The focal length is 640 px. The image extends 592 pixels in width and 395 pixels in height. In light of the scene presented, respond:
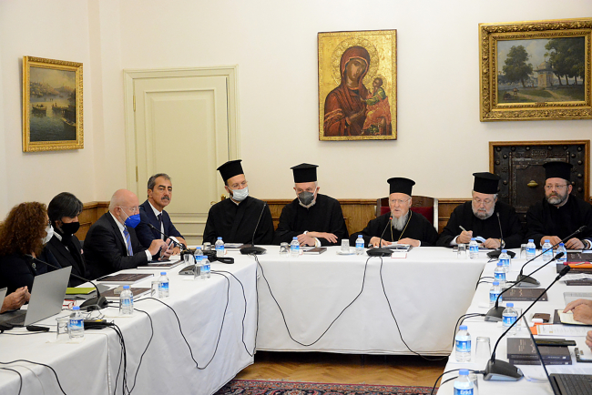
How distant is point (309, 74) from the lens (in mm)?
6371

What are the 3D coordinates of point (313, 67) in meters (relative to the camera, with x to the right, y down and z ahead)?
(0.18, -1.29, 6.36)

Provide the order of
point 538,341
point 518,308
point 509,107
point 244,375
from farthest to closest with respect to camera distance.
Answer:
point 509,107, point 244,375, point 518,308, point 538,341

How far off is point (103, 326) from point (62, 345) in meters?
0.25

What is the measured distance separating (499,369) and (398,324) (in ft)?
7.75

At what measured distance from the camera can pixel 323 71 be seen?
6.31 m

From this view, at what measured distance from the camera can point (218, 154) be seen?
659 centimetres

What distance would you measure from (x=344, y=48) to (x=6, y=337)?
451 cm

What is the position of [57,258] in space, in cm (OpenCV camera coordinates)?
(-144, 37, 387)

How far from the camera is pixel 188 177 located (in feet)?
21.9

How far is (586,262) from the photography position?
3.85m

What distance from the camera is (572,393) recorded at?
5.75 feet

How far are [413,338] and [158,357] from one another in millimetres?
1946

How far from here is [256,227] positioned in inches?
209

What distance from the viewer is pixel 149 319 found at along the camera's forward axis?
292cm

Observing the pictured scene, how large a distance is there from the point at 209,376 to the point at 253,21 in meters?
3.96

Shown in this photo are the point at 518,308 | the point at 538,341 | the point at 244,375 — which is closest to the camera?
the point at 538,341

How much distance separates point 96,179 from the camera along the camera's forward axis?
6.70 meters

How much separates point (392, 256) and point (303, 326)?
79 centimetres

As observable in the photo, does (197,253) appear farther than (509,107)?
No

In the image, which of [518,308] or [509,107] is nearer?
[518,308]

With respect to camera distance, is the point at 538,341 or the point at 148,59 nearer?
the point at 538,341

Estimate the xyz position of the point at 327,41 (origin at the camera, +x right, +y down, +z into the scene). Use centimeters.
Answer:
(31, -153, 627)
